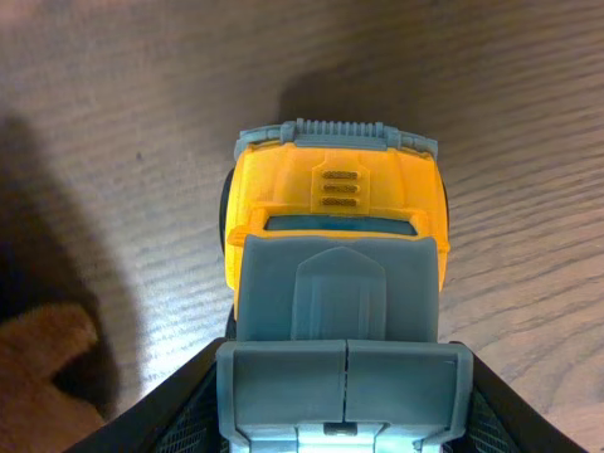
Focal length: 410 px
Depth-wise, how much farther is the point at <8, 110> than the point at <303, 134> (mm)?

about 44mm

How much distance separates the camera from the point at <349, 58> (mm)?

about 133mm

Given the point at <268, 354> and the point at <59, 395>, return the one farther from the camera.

the point at <59, 395>

